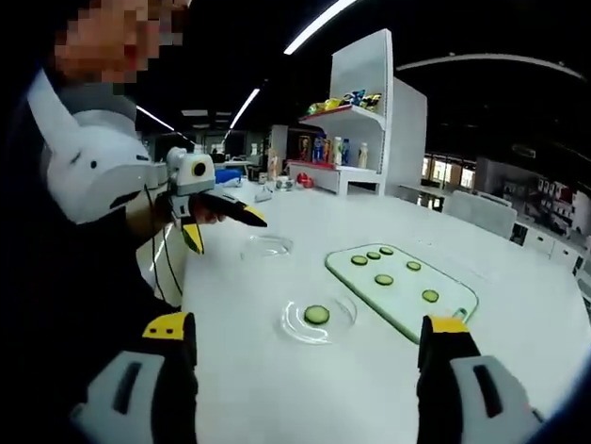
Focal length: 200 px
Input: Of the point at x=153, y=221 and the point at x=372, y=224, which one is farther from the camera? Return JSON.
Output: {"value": "point at x=372, y=224"}
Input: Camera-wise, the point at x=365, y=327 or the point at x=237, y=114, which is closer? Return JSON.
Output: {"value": "point at x=365, y=327"}
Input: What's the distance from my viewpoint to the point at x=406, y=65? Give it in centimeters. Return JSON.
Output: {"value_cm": 215.3}
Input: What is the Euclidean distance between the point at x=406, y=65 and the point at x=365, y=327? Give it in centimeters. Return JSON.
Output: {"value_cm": 379.5}
